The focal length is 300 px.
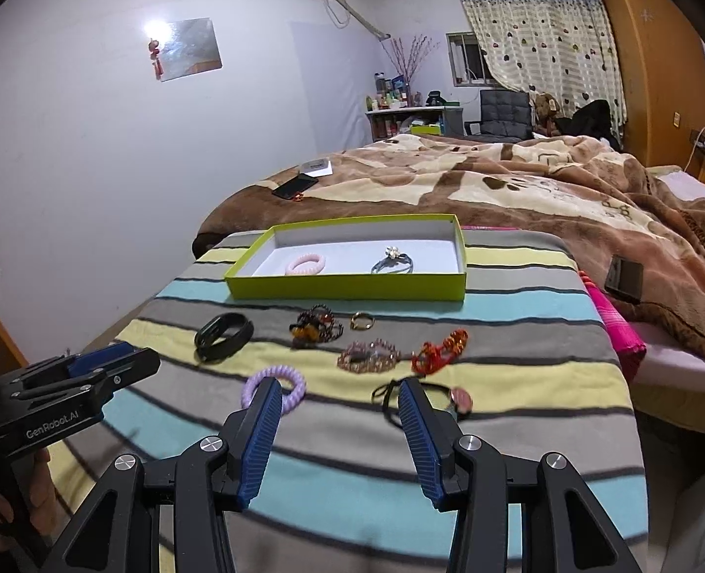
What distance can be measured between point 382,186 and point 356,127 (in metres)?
1.789

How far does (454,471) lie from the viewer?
6.7cm

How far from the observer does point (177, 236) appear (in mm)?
1423

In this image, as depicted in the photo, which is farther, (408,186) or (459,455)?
(408,186)

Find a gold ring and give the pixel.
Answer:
(362,320)

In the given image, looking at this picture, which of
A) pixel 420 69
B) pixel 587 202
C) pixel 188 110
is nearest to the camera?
pixel 587 202

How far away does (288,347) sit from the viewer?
0.884 feet

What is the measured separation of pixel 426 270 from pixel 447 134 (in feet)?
7.273

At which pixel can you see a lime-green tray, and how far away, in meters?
(345, 288), 0.311 meters

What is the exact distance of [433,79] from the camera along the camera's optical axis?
7.253 ft

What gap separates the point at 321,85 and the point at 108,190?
1644 millimetres

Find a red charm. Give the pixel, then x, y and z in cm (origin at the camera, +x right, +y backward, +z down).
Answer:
(438, 353), at (6.8, -22.9, 5.2)

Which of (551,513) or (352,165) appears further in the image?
(352,165)

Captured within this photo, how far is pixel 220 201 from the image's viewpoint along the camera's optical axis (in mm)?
1583

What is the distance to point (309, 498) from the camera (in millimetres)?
149

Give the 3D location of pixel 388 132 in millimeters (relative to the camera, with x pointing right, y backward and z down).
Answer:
(332, -2459, -1385)

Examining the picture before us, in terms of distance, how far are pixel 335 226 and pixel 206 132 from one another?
144.8cm

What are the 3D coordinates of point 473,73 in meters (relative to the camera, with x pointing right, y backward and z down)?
(1.072, -2.015, -1.878)

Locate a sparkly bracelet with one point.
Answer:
[370, 358]

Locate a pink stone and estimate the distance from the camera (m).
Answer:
(462, 400), 0.187 m

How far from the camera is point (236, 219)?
833mm

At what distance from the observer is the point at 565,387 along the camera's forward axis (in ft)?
0.582
